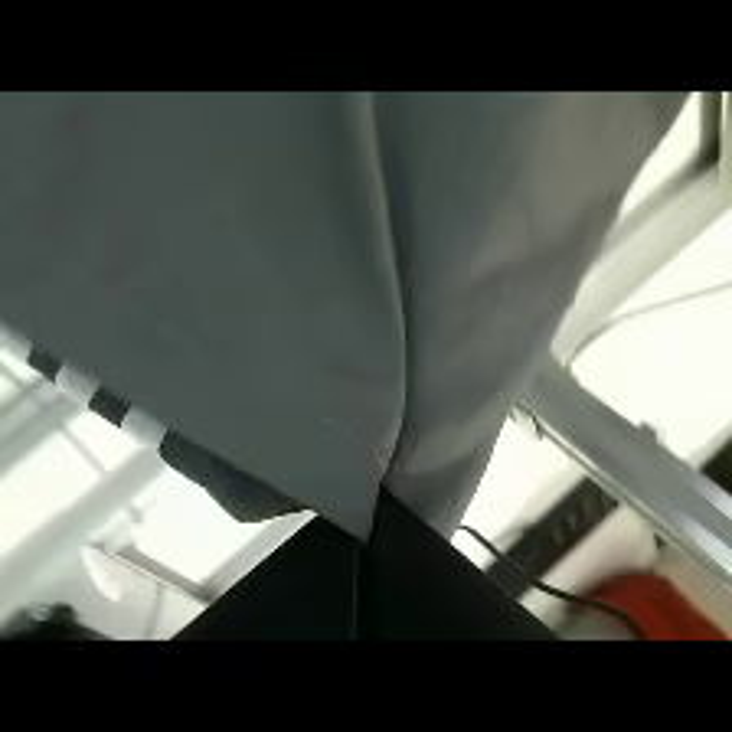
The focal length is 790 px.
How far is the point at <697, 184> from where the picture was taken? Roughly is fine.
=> 58 cm.
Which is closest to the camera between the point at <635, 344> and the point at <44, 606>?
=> the point at <44, 606>
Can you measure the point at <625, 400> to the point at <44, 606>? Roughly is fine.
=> The distance is about 51 cm.
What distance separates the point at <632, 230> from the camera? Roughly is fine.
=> The camera is 57 cm from the point at <632, 230>.
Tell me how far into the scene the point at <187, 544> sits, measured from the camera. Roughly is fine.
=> 47 cm from the camera.
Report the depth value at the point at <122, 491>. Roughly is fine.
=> Maybe 42 cm.
